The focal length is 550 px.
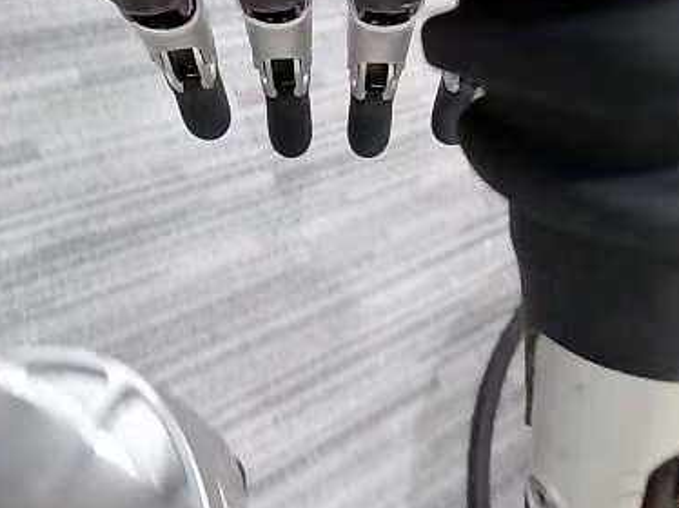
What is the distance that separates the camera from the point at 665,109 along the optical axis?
2.01 inches

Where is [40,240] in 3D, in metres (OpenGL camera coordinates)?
(-0.266, 0.011, -0.492)

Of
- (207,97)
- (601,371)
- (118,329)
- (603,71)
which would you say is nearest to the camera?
(603,71)

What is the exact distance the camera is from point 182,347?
508 mm

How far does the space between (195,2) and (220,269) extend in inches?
17.08

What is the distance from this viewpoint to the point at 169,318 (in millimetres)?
512

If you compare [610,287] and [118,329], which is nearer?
[610,287]

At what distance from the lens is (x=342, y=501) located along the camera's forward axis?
51.6 centimetres

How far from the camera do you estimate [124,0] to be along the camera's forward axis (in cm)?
11.4

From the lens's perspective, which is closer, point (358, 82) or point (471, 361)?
point (358, 82)

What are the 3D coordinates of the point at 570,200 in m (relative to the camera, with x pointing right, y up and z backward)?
(0.026, 0.006, -0.061)

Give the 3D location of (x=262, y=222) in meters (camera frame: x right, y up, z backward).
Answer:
(-0.082, 0.033, -0.588)

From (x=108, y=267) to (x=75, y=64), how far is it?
22.1 cm

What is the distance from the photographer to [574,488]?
0.084 metres

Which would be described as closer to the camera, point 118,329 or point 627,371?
point 627,371

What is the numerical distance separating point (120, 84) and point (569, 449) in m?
0.598

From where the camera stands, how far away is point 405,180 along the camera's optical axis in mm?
688

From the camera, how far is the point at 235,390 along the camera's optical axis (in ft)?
1.691

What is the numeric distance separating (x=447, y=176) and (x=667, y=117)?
0.680m

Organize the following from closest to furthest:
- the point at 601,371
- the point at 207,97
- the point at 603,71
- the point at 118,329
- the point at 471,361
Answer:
1. the point at 603,71
2. the point at 601,371
3. the point at 207,97
4. the point at 118,329
5. the point at 471,361

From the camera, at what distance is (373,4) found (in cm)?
14.1

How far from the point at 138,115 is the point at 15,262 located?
192 mm
